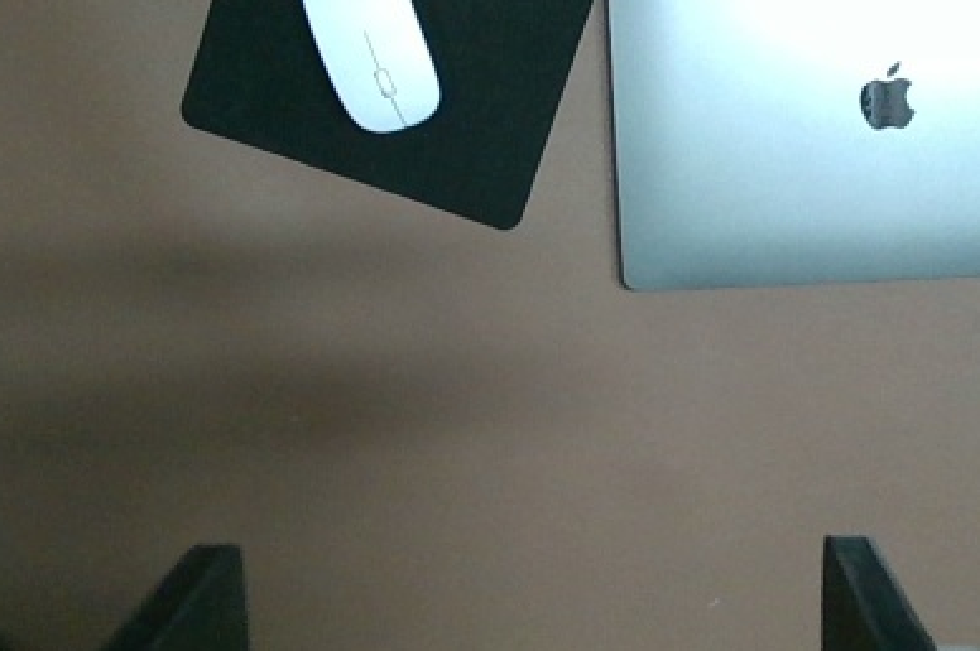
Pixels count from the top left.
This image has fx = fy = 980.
shift to point the fingers at the silver-grey laptop: Right: 0.161m and up: 0.085m.
the silver-grey laptop forward distance from tips along the tool axis: 0.393m.
